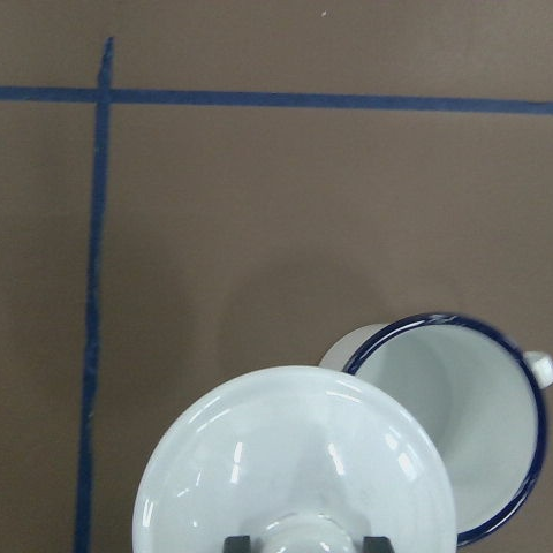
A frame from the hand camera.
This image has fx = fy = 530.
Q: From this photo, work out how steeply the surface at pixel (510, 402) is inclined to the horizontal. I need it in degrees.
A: 72 deg
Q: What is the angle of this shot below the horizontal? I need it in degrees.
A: 84 deg
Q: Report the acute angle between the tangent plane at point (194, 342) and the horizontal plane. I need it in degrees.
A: 0 deg
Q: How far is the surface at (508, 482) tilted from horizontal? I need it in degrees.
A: 78 deg
